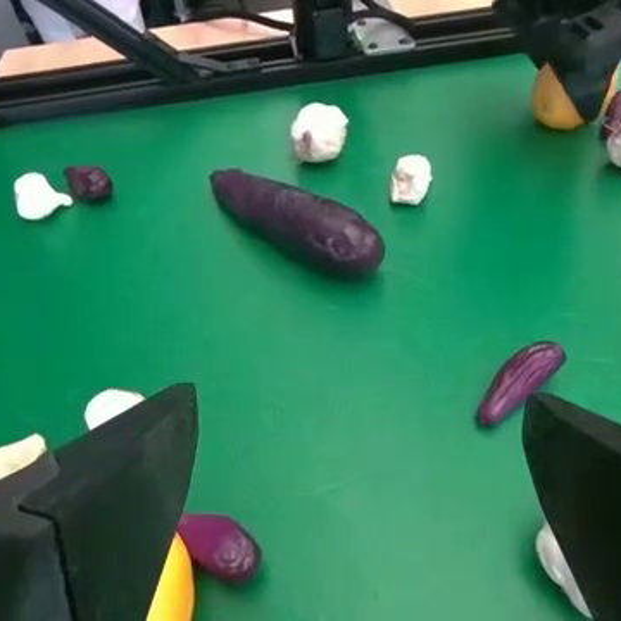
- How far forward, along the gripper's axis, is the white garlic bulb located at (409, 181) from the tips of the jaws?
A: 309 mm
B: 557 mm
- A
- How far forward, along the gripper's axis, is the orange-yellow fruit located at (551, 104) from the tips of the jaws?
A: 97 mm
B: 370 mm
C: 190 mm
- B
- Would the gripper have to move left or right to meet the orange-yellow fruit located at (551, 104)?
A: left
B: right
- B
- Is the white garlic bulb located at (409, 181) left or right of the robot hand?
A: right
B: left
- A
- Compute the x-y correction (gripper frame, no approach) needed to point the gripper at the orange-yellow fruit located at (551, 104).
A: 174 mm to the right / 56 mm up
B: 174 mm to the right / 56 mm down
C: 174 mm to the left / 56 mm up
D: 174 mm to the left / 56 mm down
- A
